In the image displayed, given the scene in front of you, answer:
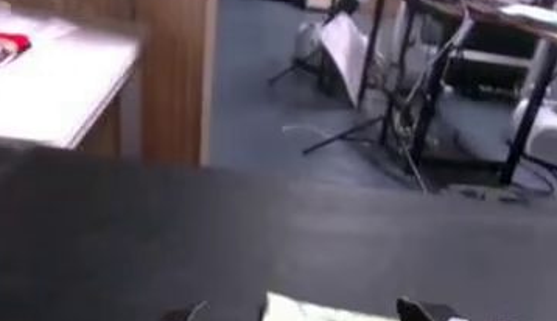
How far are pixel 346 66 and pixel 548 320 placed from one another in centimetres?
287.1

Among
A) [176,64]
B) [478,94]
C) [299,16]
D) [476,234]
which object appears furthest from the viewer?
[299,16]

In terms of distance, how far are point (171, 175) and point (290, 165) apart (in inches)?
72.67

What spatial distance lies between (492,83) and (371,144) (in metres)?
1.665

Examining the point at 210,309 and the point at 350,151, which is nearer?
the point at 210,309

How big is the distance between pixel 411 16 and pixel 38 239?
6.775 ft

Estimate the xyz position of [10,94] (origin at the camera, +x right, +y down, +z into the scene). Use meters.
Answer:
(-0.331, -0.081, 0.638)

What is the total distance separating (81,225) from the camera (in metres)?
0.412

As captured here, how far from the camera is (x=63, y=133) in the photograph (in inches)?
22.79

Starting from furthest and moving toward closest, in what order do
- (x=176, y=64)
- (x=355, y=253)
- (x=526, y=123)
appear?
(x=526, y=123)
(x=176, y=64)
(x=355, y=253)

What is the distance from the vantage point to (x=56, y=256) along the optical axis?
0.375m

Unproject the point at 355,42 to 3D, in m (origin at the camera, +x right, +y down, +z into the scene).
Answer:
(0.500, -0.757, 3.357)

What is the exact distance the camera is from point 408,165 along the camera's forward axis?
7.851ft

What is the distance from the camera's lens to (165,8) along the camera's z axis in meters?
1.037

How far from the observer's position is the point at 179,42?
0.983m

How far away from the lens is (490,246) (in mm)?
463

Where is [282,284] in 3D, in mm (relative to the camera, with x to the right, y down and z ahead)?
(3, 93, 381)

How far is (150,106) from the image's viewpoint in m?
1.123

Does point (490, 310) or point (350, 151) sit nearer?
point (490, 310)

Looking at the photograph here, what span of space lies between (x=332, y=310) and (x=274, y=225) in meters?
0.111

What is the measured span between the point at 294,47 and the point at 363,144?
61.46 inches

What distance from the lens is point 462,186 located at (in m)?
2.310

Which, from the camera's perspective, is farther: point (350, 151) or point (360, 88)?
point (360, 88)
